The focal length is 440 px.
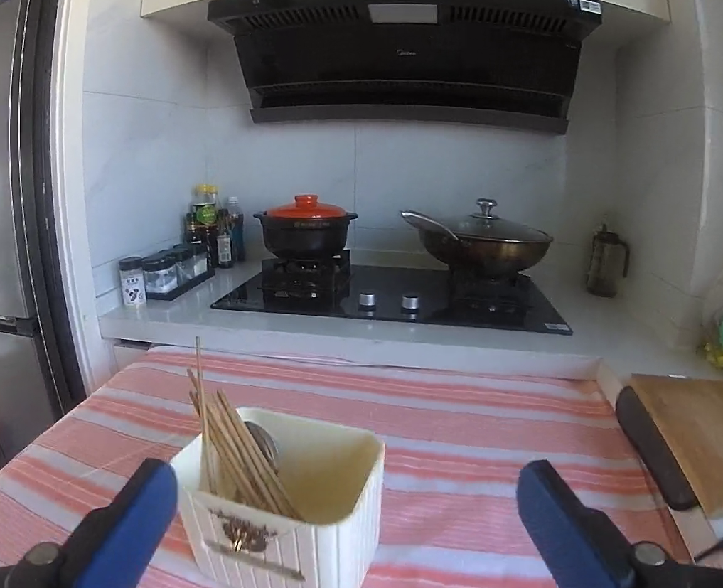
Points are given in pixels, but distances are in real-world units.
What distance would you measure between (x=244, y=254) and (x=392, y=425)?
90.9 cm

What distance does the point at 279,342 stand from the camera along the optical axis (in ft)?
2.59

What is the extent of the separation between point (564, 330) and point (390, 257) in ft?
2.05

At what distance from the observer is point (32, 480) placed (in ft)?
1.33

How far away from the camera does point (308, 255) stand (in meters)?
1.02

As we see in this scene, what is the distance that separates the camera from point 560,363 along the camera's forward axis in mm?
719

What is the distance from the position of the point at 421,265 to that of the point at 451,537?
37.67 inches

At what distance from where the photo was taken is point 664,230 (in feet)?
2.73

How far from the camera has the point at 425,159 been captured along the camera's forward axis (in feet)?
4.02

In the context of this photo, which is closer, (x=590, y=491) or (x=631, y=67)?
(x=590, y=491)

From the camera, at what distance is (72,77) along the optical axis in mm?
669

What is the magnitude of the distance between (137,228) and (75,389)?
42.1 centimetres

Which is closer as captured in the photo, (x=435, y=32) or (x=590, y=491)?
(x=590, y=491)

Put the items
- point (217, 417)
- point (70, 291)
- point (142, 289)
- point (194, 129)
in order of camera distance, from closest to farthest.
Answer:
point (217, 417)
point (70, 291)
point (142, 289)
point (194, 129)

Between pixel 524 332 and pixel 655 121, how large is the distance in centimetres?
65.4

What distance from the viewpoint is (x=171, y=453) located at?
507mm

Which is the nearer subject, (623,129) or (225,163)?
(623,129)

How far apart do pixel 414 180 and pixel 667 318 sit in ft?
2.56

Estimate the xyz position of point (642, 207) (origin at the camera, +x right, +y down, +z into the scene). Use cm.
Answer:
(72.4, -23.8, 94.7)

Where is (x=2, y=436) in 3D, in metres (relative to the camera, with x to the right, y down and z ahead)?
(-1.157, 0.428, 0.996)

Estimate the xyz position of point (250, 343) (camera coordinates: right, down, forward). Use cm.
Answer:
(-20.8, 9.2, 79.7)

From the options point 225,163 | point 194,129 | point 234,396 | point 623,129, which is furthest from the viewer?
point 225,163

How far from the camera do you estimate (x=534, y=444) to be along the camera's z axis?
0.55 metres
